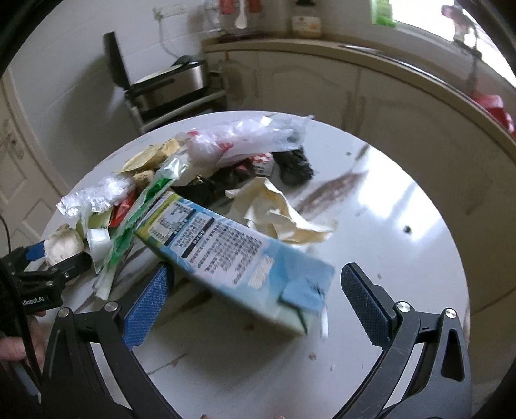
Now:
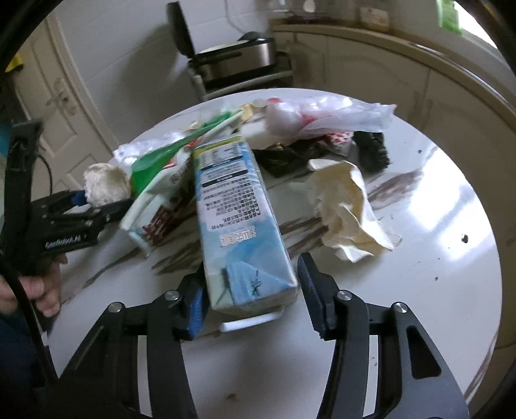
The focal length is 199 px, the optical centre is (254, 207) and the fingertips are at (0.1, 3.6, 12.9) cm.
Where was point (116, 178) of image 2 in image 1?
[68, 234]
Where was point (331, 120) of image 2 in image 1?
[246, 145]
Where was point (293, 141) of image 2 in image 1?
[215, 170]
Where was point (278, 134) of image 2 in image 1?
[199, 166]
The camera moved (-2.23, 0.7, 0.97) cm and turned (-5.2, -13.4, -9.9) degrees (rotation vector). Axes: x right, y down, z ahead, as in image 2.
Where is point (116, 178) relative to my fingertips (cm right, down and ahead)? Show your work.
Match in image 1: (68, 234)
Lens distortion: too large to triangulate
Estimated depth ≈ 16.1 cm
Right of the camera ≈ -13.7 cm
Down from the camera ≈ -2.9 cm
Offset = (right, down, depth) − fingertips = (-13.7, -2.9, 16.1) − (0.1, 3.6, 12.9) = (-13.8, -6.5, 3.2) cm
If I closed now, would that point be between the fingertips? no
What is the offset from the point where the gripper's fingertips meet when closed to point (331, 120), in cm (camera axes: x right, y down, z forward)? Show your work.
Match in image 1: (246, 145)
Lens distortion: too large to triangulate
Estimated depth ≈ 13.5 cm
Right of the camera ≈ 6.0 cm
Down from the camera ≈ -6.8 cm
Offset = (right, down, depth) − fingertips = (6.0, -6.8, 13.5) − (0.1, 3.6, 12.9) = (5.9, -10.4, 0.6) cm
If I closed now, would that point be between the fingertips? no
